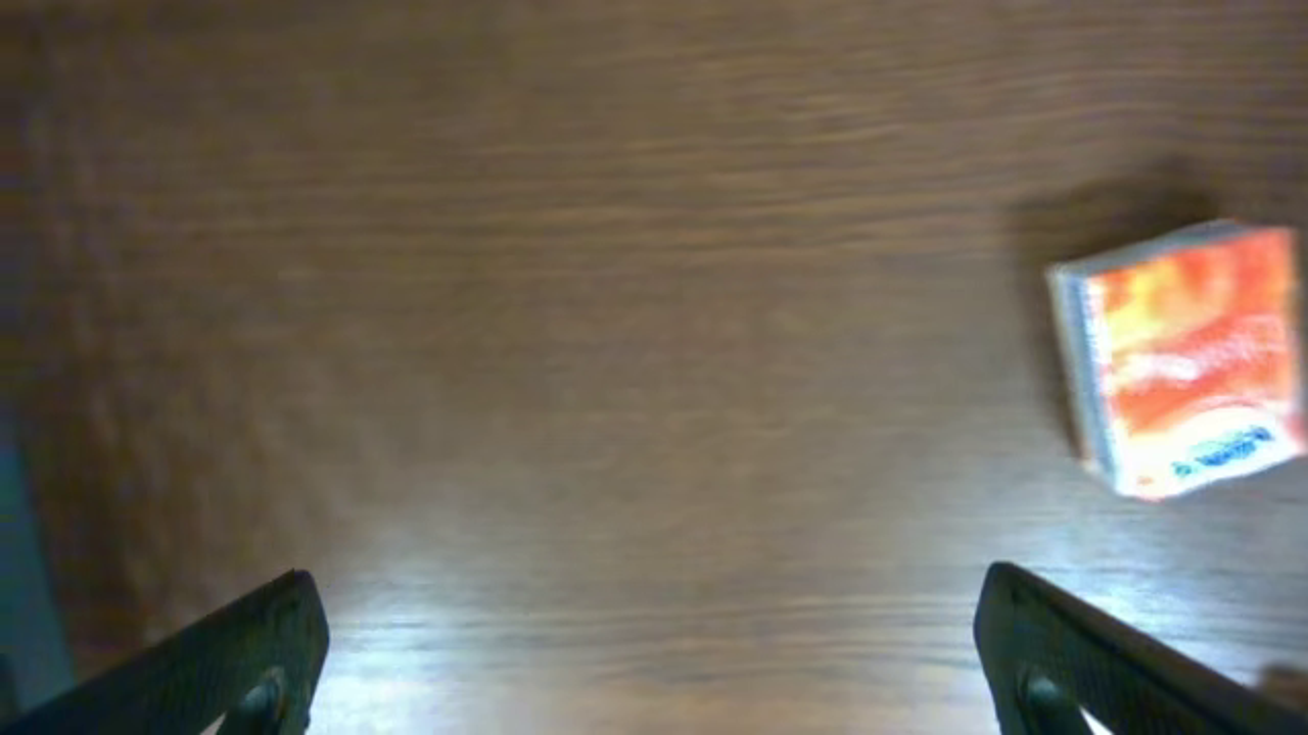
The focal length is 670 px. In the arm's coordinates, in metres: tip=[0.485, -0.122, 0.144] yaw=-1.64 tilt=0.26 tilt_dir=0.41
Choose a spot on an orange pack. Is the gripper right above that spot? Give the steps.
Orange pack: pixel (1174, 307)
Going straight down, the gripper lands at: (704, 370)
Error right in the image ≈ 0.137 m
Error up in the image ≈ 0.031 m
Image right, in the arm's axes = (cos(yaw), sin(yaw)) = (cos(-1.64), sin(-1.64)) = (-0.069, -0.998)
Image up, in the arm's axes = (-sin(yaw), cos(yaw)) = (0.998, -0.069)
Move = error right × image right + error up × image up = 0.137 × (-0.069, -0.998) + 0.031 × (0.998, -0.069) = (0.021, -0.139) m
New position = tip + move = (0.485, -0.122) + (0.021, -0.139) = (0.506, -0.261) m
Length of the move = √(0.021² + (-0.139)²) = 0.141 m
Lined up (within 0.02 m)? 0.141 ≥ 0.02, so no
